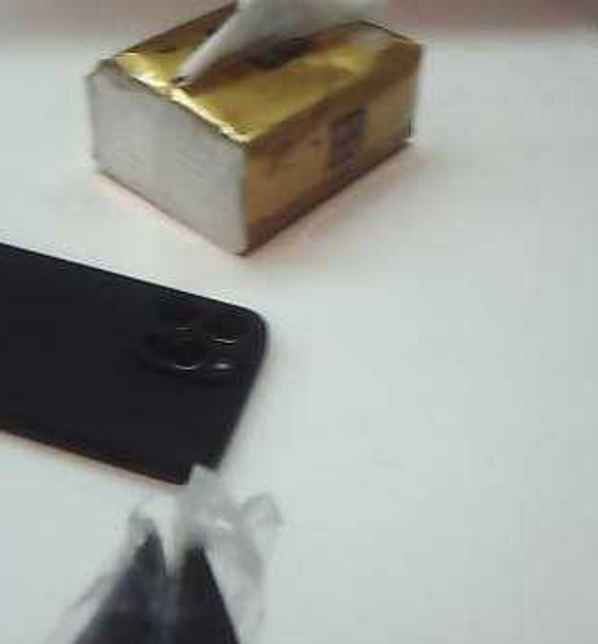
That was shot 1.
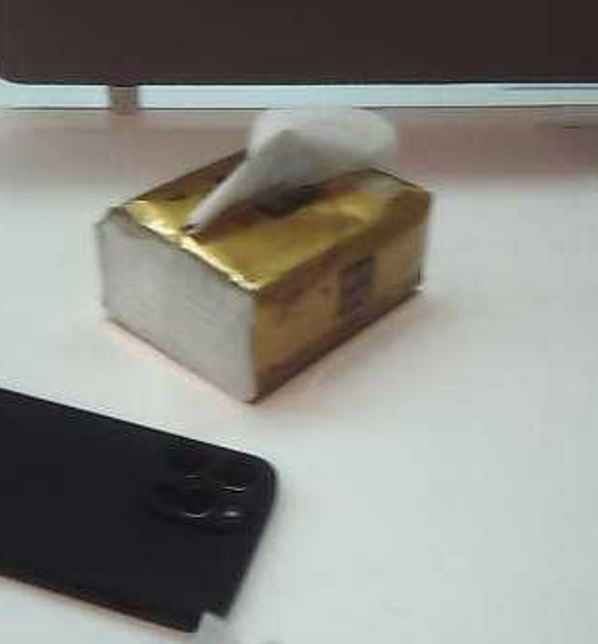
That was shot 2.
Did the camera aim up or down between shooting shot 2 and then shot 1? down
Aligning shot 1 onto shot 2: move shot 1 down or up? down
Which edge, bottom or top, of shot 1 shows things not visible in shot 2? bottom
